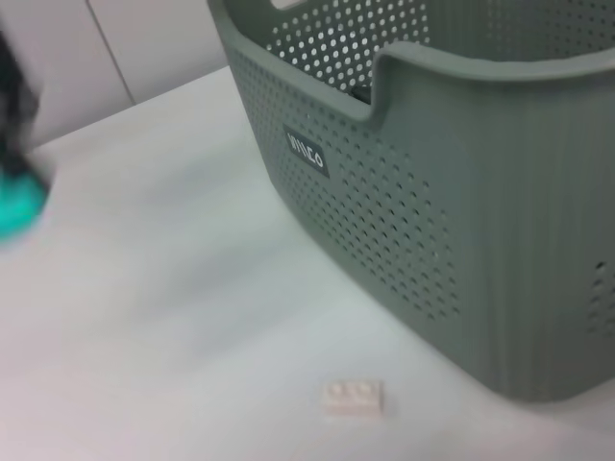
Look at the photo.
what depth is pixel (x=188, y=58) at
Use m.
0.784

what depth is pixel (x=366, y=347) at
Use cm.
36.0

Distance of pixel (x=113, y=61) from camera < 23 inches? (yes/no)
No.

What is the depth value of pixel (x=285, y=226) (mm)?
473

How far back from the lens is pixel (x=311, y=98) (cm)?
28.9

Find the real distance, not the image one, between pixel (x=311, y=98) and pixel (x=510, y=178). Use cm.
11.8

